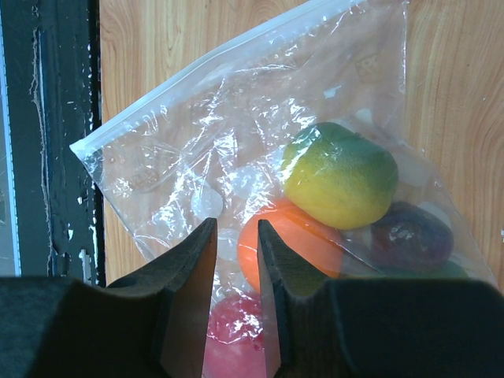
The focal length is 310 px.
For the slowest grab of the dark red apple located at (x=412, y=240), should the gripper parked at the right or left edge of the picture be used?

left

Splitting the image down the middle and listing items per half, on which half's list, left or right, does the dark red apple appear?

right

